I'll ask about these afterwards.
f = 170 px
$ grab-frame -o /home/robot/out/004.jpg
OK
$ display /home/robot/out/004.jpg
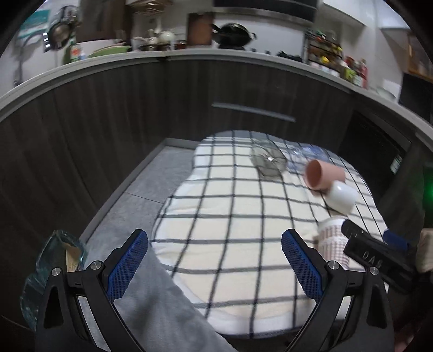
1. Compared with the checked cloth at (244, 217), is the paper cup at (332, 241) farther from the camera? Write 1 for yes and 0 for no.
0
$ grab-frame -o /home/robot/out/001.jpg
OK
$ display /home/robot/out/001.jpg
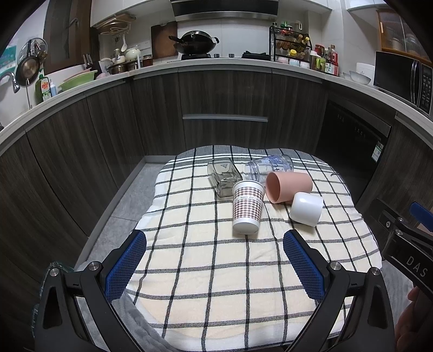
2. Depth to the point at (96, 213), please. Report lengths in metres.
0.790
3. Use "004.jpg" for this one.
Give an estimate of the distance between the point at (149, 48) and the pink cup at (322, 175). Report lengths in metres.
1.748
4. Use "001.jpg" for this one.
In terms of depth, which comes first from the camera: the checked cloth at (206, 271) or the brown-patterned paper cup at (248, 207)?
checked cloth
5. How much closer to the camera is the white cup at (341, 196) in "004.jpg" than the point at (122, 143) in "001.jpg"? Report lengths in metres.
0.718
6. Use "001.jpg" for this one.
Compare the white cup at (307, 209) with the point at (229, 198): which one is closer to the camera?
white cup at (307, 209)
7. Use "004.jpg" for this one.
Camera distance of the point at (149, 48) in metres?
1.121
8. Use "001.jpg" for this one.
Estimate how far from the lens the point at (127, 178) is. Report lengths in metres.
1.117
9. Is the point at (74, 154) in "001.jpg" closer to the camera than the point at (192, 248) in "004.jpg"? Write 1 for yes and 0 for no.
0
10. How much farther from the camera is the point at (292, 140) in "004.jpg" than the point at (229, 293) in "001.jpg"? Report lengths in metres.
0.859
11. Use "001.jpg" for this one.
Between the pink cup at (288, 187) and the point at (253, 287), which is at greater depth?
pink cup at (288, 187)
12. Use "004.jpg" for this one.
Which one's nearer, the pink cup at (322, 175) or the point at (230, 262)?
point at (230, 262)
